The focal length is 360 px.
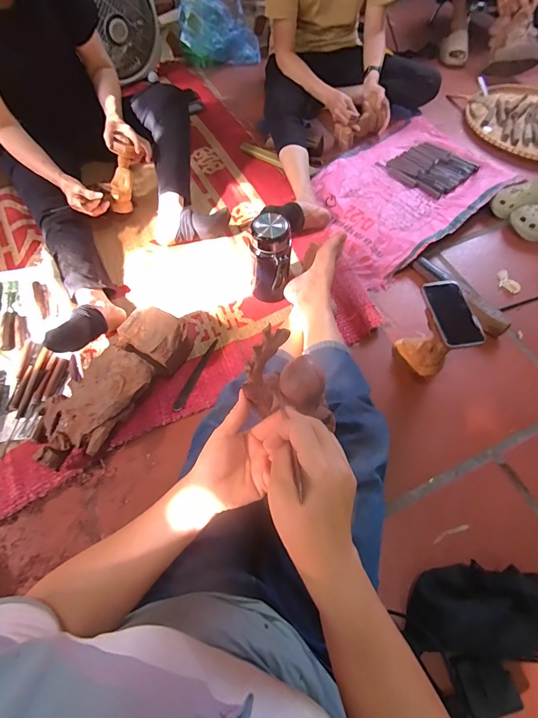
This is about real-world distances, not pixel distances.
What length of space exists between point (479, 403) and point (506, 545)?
28.2 centimetres

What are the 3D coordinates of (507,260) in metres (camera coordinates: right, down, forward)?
(0.652, -0.269, 0.981)

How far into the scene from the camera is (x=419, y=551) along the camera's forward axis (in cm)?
66.1

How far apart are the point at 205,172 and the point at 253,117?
322mm

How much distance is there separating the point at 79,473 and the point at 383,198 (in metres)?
1.090

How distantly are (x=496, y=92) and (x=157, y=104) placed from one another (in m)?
1.279

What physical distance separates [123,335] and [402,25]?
2035mm

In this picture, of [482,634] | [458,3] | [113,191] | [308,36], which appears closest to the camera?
[482,634]

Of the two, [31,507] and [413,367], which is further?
[413,367]

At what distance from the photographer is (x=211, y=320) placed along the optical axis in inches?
35.59

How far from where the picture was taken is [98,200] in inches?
38.38

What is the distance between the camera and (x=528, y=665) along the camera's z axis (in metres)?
0.561

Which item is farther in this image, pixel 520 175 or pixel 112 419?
pixel 520 175

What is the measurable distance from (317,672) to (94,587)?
0.244 m

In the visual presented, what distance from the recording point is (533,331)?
871 millimetres

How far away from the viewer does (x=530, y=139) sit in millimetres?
1237

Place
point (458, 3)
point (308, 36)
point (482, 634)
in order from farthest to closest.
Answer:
point (458, 3) → point (308, 36) → point (482, 634)

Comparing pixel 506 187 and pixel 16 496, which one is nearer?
pixel 16 496

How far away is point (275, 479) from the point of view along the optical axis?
0.310m

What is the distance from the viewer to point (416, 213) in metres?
1.071

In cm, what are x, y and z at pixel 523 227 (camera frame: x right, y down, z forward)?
(71.3, -36.9, 100.6)

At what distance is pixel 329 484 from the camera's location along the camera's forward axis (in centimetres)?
27.8

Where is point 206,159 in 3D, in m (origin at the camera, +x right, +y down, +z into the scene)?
(-0.210, -0.671, 1.210)
